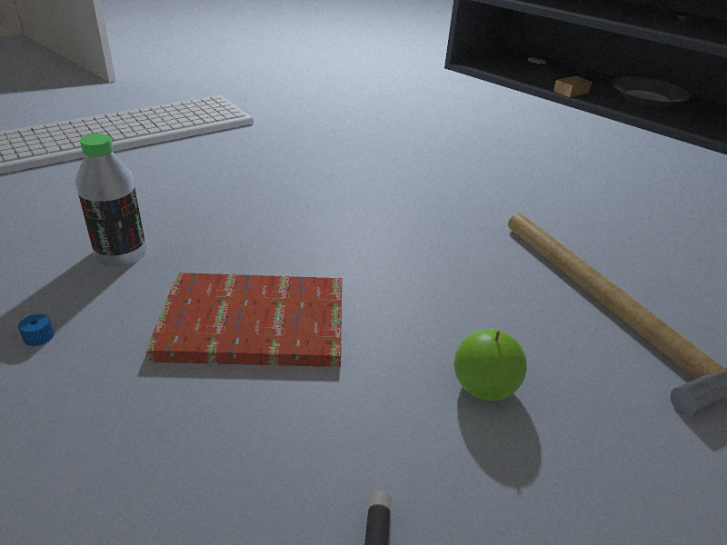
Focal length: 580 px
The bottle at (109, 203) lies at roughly 62 centimeters from the camera.
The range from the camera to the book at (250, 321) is 58 centimeters.
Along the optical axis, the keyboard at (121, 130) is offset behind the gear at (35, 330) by 39 centimeters.
